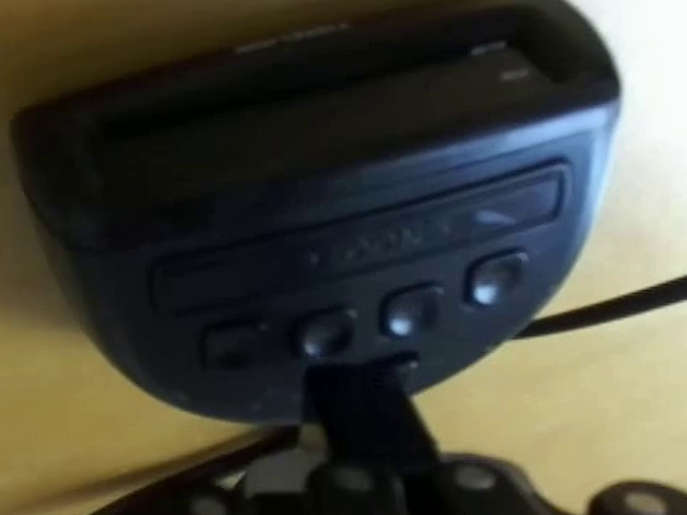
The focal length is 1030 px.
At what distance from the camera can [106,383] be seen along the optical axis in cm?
20.7

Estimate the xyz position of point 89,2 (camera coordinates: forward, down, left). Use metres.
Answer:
(0.173, -0.043, 0.043)

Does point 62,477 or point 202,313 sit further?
point 62,477

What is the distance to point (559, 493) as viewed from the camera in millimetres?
269

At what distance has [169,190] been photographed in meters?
0.153

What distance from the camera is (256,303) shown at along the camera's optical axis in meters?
0.164

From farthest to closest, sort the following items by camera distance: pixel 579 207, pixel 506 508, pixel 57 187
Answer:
1. pixel 579 207
2. pixel 57 187
3. pixel 506 508

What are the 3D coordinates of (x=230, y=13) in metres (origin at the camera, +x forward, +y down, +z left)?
(0.183, -0.043, 0.020)

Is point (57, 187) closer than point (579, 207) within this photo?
Yes

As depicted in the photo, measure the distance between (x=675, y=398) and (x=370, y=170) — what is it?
13.8 cm

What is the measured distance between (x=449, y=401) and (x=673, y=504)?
0.384ft

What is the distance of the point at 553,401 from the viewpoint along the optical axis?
25.4 cm

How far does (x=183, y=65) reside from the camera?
0.574 ft

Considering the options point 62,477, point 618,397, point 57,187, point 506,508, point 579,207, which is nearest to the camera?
point 506,508

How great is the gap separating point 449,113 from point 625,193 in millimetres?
79

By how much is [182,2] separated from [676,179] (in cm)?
11.5

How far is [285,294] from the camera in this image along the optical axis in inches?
6.52

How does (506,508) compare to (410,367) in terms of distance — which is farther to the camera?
(410,367)

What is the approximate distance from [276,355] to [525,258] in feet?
0.143

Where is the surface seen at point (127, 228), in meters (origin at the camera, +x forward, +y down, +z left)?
(0.151, -0.004, 0.032)

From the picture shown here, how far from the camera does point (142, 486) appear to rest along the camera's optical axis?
0.730 feet

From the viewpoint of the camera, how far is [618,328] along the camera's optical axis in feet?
0.818

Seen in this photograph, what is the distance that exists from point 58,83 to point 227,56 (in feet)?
0.101
